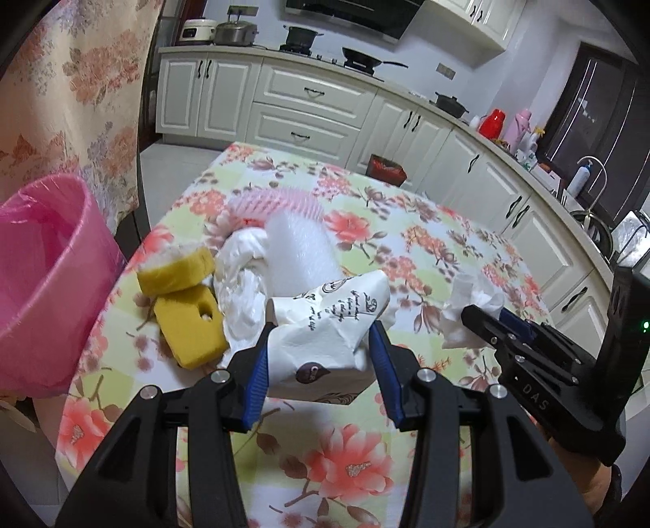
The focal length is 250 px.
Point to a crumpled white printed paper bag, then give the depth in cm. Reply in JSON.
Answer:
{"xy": [329, 325], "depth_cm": 10.6}

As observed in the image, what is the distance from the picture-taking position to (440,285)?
0.341 meters

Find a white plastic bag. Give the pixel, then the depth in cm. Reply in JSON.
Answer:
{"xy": [240, 280], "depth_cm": 17.4}

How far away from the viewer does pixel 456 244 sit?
0.446 meters

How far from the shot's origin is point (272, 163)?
0.428 meters

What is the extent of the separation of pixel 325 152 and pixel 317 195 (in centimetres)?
136.9

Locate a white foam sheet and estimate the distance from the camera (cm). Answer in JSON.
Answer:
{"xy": [301, 252], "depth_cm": 18.0}

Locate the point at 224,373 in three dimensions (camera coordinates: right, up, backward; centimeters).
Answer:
(-3.4, -3.6, -7.6)

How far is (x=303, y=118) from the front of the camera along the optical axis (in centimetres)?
140.9

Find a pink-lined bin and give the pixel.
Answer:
[45, 284]

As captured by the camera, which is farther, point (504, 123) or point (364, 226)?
point (504, 123)

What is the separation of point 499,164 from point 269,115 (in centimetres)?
139.4

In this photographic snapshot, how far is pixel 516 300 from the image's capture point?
15.83 inches

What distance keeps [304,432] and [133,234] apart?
28.11 inches

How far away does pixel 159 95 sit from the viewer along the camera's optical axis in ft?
3.822

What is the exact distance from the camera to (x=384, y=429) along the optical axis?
0.187 metres

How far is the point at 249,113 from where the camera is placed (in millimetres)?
1373

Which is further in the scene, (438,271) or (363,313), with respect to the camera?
(438,271)

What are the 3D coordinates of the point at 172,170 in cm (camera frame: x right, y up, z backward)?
(-96.4, 62.1, -130.4)

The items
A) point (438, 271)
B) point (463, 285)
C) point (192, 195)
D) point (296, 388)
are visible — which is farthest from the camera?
point (438, 271)

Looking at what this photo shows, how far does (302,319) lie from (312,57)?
6.167 ft
